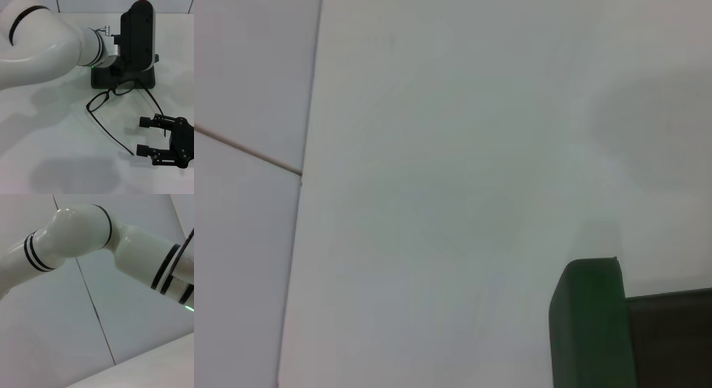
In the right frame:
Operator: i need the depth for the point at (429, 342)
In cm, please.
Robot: 34.9 centimetres or so.
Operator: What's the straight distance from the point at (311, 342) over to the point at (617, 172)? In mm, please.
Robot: Somewhere around 216 millimetres.
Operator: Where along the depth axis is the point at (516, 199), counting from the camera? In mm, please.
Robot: I'd estimate 346 millimetres.
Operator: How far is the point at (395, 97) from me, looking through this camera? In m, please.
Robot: 0.425 metres or so.
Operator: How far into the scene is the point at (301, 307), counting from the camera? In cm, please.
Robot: The camera is 40.8 centimetres from the point at (301, 307).
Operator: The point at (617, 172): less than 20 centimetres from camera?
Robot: no
